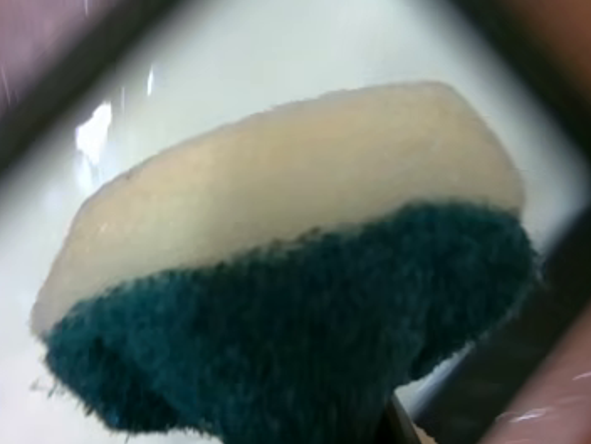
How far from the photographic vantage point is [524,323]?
0.784 feet

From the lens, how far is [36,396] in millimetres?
203

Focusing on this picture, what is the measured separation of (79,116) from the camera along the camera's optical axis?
0.203 meters

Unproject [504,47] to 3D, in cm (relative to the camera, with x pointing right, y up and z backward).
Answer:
(9.1, 7.6, -22.9)

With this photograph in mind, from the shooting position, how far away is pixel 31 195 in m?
0.200

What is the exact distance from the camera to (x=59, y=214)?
20.2 centimetres

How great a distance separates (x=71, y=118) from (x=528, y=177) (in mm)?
188

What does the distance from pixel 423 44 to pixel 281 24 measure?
60 mm

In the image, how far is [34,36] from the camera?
0.200 metres

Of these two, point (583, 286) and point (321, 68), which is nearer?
point (321, 68)

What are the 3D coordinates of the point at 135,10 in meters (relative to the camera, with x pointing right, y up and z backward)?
(-0.059, 0.078, -0.203)

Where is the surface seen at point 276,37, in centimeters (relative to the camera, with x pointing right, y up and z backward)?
(-0.7, 7.1, -21.0)

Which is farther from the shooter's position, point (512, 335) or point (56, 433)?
point (512, 335)

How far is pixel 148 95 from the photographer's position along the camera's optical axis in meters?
0.205

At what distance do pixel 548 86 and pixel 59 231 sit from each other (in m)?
0.210

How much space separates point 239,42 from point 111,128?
5.7cm

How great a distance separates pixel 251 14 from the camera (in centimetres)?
20.8

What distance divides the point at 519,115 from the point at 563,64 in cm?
3.3

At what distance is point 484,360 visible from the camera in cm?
23.6

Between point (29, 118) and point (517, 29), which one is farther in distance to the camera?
point (517, 29)

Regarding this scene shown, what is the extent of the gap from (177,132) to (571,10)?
18.3 centimetres
